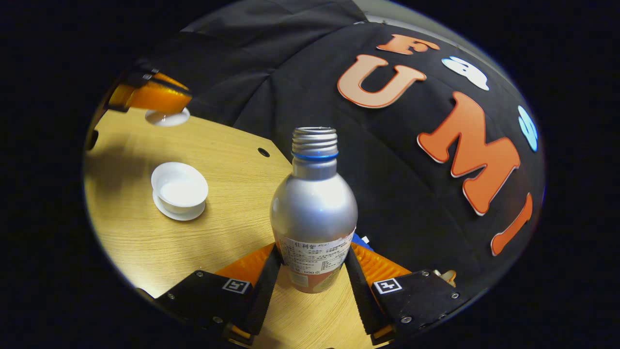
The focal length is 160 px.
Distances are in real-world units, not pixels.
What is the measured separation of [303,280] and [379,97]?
0.60m

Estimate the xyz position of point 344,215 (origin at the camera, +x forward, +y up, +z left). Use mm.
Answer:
(87, -25, -19)

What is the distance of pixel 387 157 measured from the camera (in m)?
0.44

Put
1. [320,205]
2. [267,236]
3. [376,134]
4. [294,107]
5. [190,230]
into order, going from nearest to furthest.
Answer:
[320,205]
[190,230]
[267,236]
[376,134]
[294,107]

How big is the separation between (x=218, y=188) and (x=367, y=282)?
1.126 feet

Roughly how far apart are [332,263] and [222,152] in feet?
1.58

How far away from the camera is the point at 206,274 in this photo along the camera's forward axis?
0.211ft

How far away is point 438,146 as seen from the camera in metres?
0.34

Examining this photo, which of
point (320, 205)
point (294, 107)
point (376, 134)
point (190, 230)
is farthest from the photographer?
point (294, 107)

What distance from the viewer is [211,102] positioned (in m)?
0.62

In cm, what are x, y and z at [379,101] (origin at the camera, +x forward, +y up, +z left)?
(44.7, 30.8, -24.0)

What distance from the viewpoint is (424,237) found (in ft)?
1.23

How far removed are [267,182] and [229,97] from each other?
1.976 feet

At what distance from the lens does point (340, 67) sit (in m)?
0.52

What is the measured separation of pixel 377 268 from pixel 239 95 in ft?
2.90

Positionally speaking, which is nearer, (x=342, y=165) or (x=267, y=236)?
(x=267, y=236)

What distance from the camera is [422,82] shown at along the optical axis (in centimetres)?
34.0

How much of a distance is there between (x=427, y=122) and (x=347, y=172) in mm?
343

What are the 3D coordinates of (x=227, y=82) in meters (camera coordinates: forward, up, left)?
(0.586, 0.582, 0.449)

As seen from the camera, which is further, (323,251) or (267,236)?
(267,236)

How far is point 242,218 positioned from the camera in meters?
0.29

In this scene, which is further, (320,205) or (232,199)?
(232,199)

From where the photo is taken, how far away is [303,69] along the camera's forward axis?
0.59m
